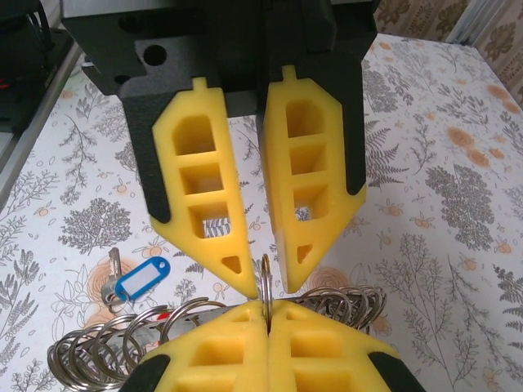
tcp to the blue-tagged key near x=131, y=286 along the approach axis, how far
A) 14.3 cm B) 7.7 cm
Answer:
A) 14.3 cm
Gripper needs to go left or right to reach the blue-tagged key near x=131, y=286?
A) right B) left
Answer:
B) left
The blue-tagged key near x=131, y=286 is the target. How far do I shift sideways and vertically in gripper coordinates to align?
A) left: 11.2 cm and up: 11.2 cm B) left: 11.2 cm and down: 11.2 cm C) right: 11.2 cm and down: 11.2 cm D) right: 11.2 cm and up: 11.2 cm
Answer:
B) left: 11.2 cm and down: 11.2 cm
